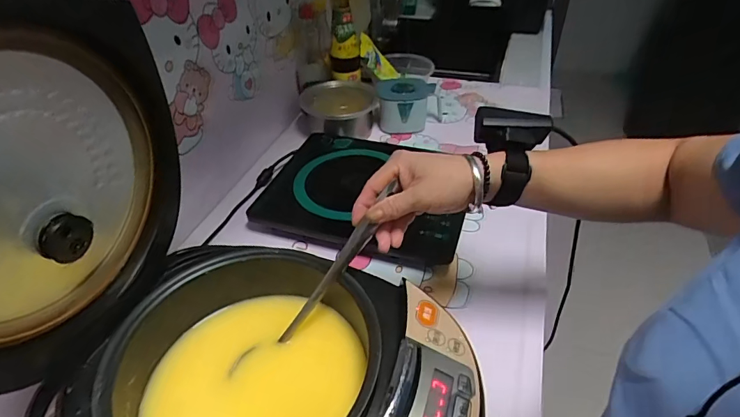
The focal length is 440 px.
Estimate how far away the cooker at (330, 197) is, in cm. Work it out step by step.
Edge pixels: (248, 208), (454, 256)
Physical size ≈ 37.7 cm
Size in the image = √((454 − 248)² + (256 − 208)²) = 212 px
Distance = focal length × physical size ÷ size in the image = 440 × 37.7 ÷ 212 = 78.2 cm
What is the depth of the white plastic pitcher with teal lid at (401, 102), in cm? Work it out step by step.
Edge pixels: (375, 88), (435, 88)
Physical size ≈ 13.5 cm
Size in the image = 435 − 375 = 60 px
Distance = focal length × physical size ÷ size in the image = 440 × 13.5 ÷ 60 = 99.0 cm
